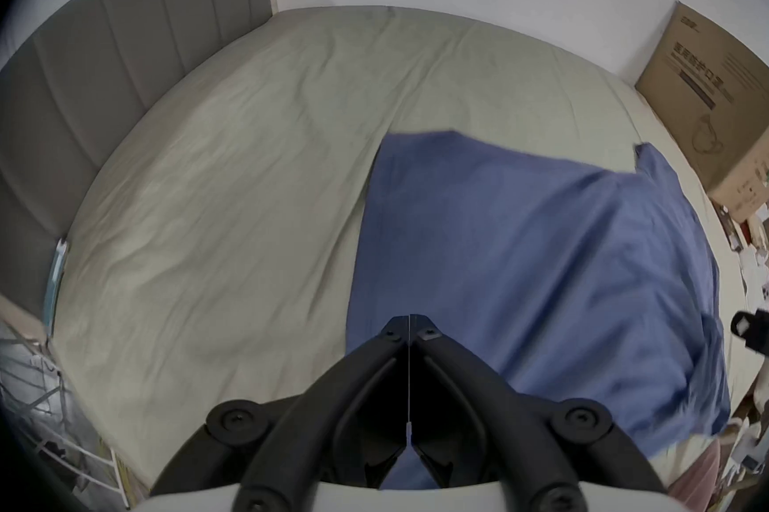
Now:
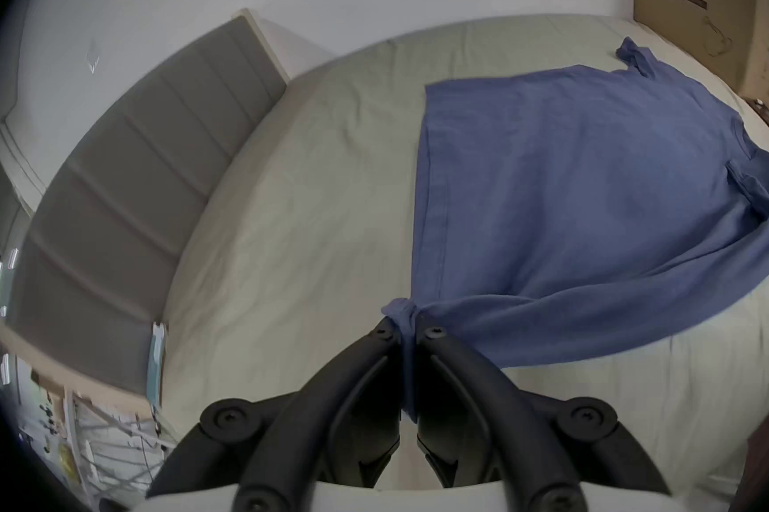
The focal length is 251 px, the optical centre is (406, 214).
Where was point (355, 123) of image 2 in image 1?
[316, 75]
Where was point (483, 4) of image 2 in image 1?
[499, 10]
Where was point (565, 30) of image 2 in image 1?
[567, 66]
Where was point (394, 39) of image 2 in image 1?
[396, 8]
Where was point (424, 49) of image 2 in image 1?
[422, 27]
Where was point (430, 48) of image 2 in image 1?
[427, 29]
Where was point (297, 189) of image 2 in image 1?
[230, 126]
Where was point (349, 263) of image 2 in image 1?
[252, 228]
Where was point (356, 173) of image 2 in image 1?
[294, 129]
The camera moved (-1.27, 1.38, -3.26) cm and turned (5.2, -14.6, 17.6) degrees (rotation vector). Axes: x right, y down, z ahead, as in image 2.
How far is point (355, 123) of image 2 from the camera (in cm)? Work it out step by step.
Match in image 1: (316, 75)
Lens distortion: too large to triangulate
Estimated depth ≈ 43.0 cm
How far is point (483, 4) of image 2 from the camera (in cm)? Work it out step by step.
Match in image 1: (499, 10)
Lens distortion: too large to triangulate
Estimated depth ≈ 65.4 cm
